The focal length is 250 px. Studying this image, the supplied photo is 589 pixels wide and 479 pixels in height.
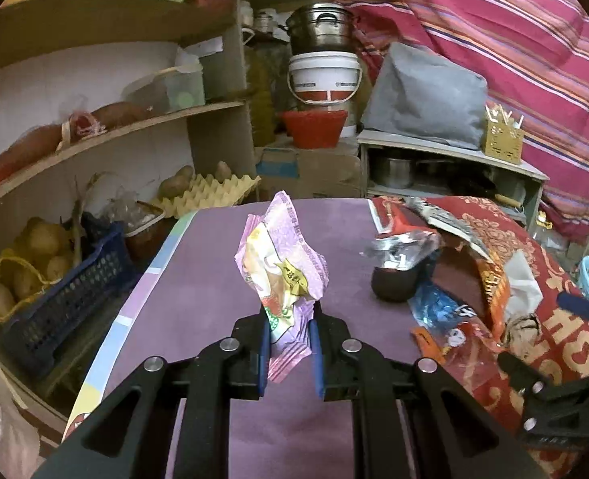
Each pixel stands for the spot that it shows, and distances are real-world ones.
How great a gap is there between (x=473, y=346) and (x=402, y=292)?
0.334 feet

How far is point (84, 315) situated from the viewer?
30.7 cm

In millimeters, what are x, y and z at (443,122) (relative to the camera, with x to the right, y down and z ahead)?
(527, -410, 686)

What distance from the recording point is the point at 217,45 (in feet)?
1.900

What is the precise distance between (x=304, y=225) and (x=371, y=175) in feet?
2.073

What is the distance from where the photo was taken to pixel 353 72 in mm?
813

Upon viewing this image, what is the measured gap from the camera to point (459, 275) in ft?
0.725

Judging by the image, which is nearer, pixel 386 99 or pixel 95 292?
pixel 95 292

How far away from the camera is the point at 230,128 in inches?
29.02

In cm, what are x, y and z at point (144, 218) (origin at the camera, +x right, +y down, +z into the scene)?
(-33.3, -4.6, 47.8)

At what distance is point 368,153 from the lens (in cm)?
81.3

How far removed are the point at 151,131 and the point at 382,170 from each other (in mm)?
825

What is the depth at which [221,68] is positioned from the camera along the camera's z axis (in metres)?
0.624

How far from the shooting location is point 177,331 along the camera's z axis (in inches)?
9.39

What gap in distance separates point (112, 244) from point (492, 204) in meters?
0.787

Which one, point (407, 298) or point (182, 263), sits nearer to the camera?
point (407, 298)

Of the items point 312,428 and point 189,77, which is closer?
point 312,428

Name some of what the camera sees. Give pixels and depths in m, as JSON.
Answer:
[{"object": "crumpled pink wrapper", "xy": [282, 263], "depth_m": 0.106}, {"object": "purple cloth", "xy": [218, 303], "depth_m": 0.274}]
